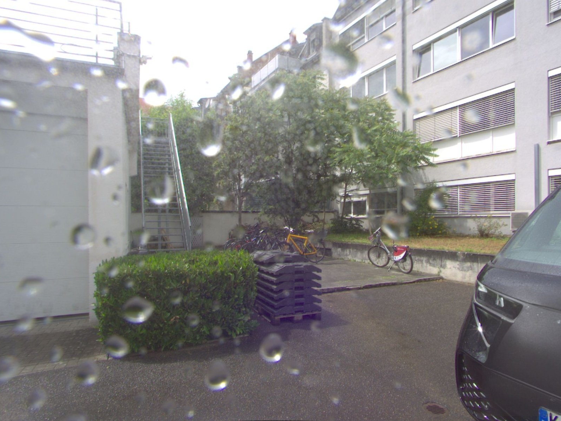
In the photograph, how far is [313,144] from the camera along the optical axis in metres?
13.7

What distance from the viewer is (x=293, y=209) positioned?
15391 mm

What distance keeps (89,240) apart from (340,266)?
667 cm

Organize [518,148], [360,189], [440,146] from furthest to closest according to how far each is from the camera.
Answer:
[360,189]
[440,146]
[518,148]

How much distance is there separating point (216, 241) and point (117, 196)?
12195 mm

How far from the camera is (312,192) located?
49.6 feet

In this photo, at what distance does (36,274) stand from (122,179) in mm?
2182

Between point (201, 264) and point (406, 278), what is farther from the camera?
point (406, 278)

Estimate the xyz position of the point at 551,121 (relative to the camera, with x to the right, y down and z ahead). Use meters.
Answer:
(8.80, -2.78, 11.42)

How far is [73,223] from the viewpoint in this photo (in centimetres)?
598

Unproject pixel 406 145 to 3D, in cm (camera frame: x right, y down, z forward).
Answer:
(471, -233, 1303)

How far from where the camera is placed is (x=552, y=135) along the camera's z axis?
11387 mm

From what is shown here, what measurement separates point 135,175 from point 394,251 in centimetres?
833

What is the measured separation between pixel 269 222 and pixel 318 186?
5214 millimetres

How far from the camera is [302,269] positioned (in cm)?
509

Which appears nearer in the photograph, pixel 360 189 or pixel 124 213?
pixel 124 213

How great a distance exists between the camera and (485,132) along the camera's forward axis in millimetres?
13264

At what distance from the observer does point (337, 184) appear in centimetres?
1406

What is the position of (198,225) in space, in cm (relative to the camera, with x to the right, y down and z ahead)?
(-399, 69, 1662)

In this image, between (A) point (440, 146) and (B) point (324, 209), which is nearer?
(A) point (440, 146)

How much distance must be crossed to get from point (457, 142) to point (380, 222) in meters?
5.11

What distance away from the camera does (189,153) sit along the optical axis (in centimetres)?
1686

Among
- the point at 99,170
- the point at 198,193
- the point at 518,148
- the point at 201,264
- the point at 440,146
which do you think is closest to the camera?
the point at 201,264
